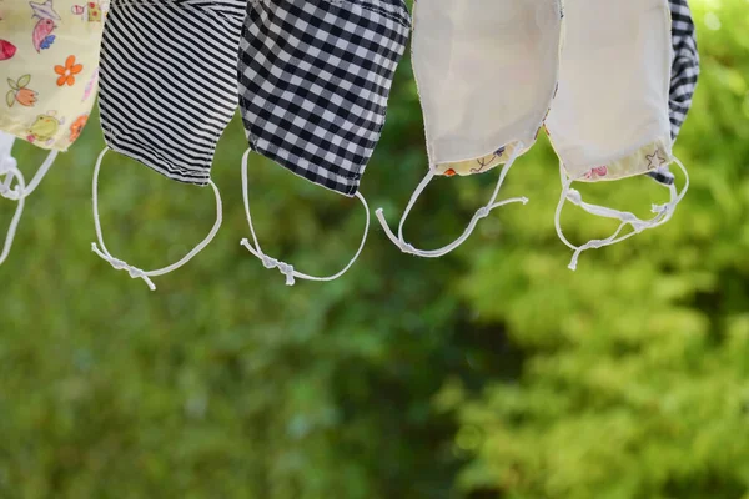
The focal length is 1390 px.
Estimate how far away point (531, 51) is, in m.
0.857
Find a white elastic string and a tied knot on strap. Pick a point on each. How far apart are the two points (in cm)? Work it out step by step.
White elastic string: at (471, 223), depth ~ 88.5 cm
Tied knot on strap: at (124, 267), depth ~ 92.5 cm
Difference in the image plane ~ 23.1 cm
Depth difference = 92.5 - 88.5 = 4.0 cm
Straight-line distance = sqrt(difference in the image plane**2 + depth difference**2) = sqrt(23.1**2 + 4.0**2) = 23.4 cm
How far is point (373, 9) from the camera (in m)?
0.875
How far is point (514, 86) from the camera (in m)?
0.868
